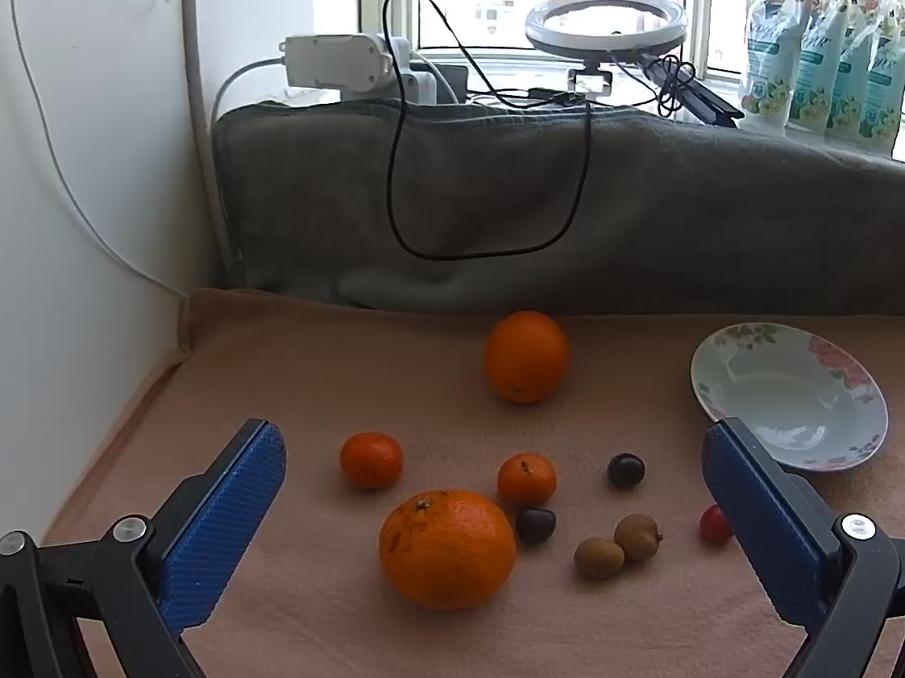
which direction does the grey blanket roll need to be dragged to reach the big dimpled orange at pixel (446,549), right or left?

left

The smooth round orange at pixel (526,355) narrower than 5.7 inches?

Yes.

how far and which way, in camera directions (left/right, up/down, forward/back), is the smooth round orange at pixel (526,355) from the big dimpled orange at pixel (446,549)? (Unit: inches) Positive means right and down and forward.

1.8, -2.9, 5.6

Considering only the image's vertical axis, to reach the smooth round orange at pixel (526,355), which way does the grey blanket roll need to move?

down

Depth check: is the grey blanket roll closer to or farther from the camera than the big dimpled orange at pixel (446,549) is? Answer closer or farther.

farther

